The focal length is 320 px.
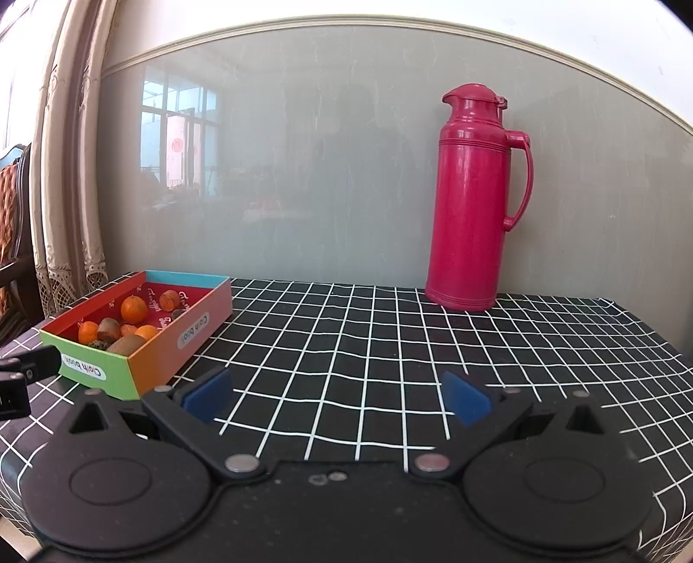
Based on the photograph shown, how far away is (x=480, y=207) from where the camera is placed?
0.459 m

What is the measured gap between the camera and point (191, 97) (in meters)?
0.545

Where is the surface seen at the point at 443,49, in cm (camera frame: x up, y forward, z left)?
(47.5, 46.6, -20.2)

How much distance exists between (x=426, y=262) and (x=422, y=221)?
0.269 feet

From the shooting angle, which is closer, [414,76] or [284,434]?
[284,434]

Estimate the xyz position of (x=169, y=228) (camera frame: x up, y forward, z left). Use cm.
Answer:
(14.9, 64.9, 38.3)

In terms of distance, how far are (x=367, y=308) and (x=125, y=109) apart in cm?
73.3

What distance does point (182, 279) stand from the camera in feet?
1.508

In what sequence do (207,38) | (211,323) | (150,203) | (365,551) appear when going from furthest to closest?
(150,203), (207,38), (211,323), (365,551)

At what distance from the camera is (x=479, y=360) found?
0.364 m

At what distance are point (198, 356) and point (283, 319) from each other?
142 mm

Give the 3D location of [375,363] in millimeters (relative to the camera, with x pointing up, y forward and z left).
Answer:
(-78, 362, -42)

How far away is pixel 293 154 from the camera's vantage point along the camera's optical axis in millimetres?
573

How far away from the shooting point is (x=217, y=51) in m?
0.505

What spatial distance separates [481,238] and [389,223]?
18.5 cm

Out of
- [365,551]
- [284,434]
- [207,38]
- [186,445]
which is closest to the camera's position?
[365,551]

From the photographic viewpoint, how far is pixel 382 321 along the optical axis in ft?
1.526

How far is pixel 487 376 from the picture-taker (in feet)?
1.085

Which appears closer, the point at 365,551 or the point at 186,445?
the point at 365,551

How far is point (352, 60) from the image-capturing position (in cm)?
49.7

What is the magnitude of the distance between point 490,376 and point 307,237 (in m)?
0.427

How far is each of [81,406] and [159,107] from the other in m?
0.748

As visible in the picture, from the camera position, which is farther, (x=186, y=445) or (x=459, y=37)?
(x=459, y=37)
